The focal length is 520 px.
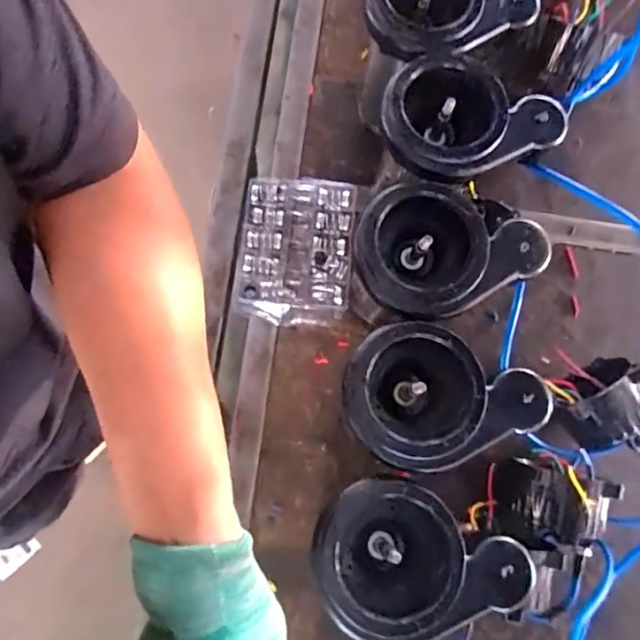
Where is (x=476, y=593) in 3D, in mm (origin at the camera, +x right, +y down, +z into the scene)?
(119, 208, 399)

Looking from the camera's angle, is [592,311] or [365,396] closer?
[365,396]

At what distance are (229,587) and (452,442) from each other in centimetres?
20.2

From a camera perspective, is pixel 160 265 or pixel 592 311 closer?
pixel 160 265

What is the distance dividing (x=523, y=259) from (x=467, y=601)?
0.916ft

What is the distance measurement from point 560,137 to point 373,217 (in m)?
0.20

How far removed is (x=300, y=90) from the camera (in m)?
0.71

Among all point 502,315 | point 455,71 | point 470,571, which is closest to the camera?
point 470,571

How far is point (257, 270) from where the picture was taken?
0.61m

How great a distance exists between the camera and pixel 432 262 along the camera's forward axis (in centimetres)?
49.7

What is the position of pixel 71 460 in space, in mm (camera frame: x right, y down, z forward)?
(-289, 163, 609)

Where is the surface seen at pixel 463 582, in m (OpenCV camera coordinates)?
(0.109, 0.200, 0.399)

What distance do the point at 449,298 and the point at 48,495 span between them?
0.54 m

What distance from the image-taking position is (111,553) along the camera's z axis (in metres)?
1.26

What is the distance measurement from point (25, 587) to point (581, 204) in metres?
1.36

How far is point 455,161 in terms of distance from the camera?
0.47 metres

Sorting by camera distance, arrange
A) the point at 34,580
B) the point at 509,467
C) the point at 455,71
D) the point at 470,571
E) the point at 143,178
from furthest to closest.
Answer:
1. the point at 34,580
2. the point at 509,467
3. the point at 455,71
4. the point at 470,571
5. the point at 143,178

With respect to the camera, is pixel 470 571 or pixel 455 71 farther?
pixel 455 71

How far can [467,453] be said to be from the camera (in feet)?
1.36

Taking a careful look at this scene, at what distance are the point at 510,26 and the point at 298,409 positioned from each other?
1.489 ft

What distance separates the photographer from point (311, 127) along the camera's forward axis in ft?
2.32

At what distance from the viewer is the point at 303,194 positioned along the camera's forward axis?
0.64 m

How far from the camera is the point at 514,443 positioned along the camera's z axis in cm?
56.6
